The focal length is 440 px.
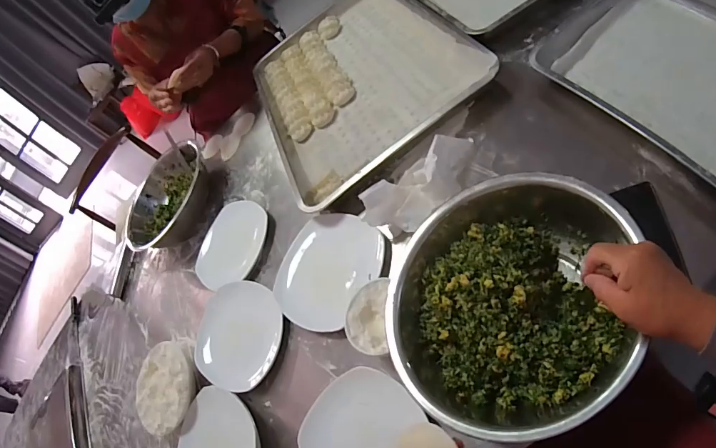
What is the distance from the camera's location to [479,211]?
0.540 meters

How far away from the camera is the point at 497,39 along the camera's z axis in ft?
2.280

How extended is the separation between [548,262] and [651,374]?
0.616ft

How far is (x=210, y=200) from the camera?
936 millimetres

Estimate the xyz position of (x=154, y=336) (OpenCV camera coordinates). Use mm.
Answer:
(-435, 232, 840)

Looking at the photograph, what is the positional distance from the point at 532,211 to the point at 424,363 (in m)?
0.224

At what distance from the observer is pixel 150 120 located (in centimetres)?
268.9

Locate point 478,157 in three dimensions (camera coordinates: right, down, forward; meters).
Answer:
(0.172, -0.097, 0.613)

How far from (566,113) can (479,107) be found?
143 mm

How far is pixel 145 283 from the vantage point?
94.9 cm

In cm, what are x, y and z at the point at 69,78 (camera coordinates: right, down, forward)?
(-234.6, -113.2, 282.8)

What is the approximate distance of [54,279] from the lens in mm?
2568

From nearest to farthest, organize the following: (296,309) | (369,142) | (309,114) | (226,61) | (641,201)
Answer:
(641,201)
(296,309)
(369,142)
(309,114)
(226,61)

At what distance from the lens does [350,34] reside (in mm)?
929

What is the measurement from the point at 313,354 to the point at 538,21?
2.168ft

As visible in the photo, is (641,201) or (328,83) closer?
(641,201)

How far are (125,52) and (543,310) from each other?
1.143 meters

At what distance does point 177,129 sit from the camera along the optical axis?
2.547 meters

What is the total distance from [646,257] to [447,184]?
0.342 meters

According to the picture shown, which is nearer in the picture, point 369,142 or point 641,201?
point 641,201

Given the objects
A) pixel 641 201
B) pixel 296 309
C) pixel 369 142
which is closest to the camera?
pixel 641 201

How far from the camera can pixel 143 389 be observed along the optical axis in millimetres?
704

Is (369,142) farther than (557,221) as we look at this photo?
Yes
